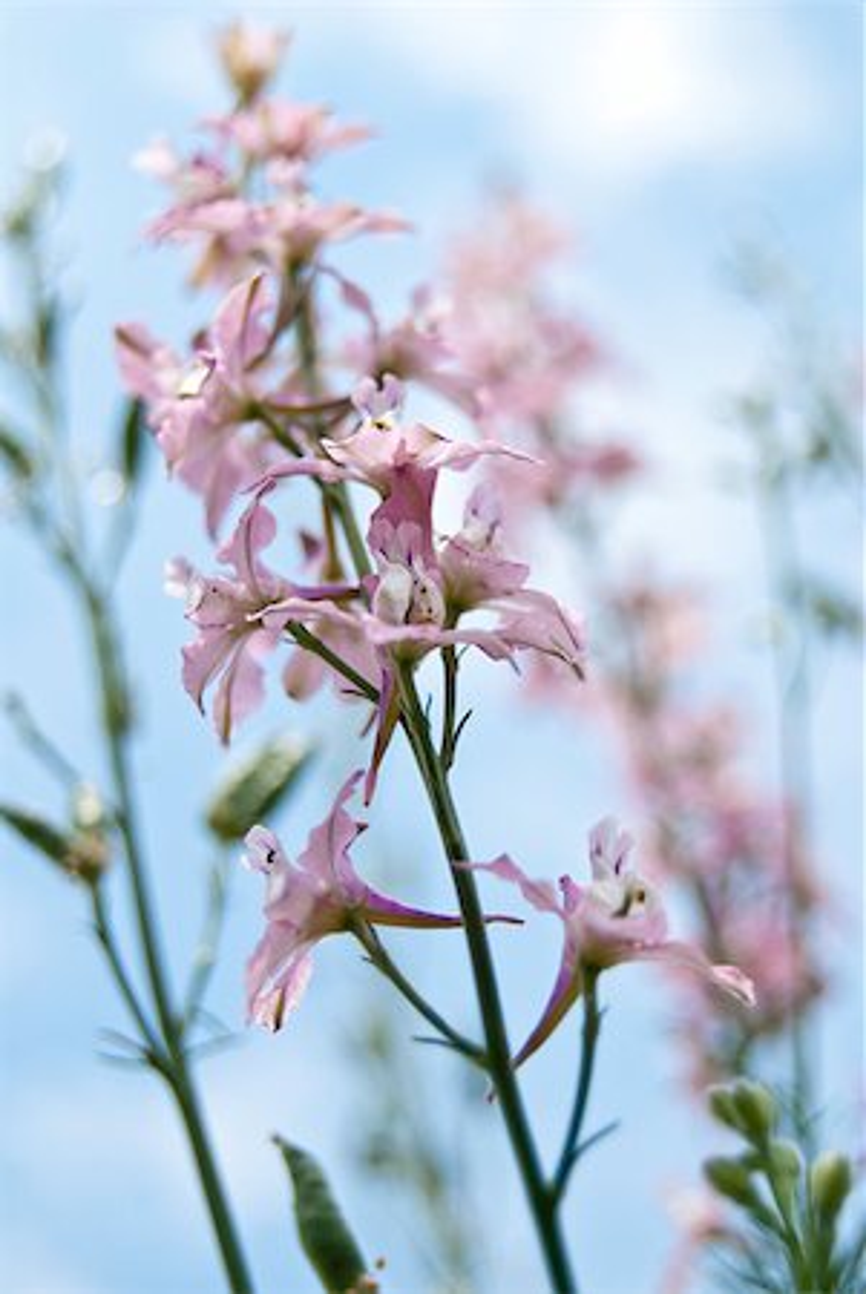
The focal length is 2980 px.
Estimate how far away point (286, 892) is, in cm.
31.0
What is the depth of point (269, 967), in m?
0.312
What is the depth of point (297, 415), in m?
0.359
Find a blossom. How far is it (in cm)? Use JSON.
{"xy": [608, 927], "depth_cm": 30.5}
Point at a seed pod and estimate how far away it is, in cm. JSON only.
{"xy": [257, 786], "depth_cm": 40.8}
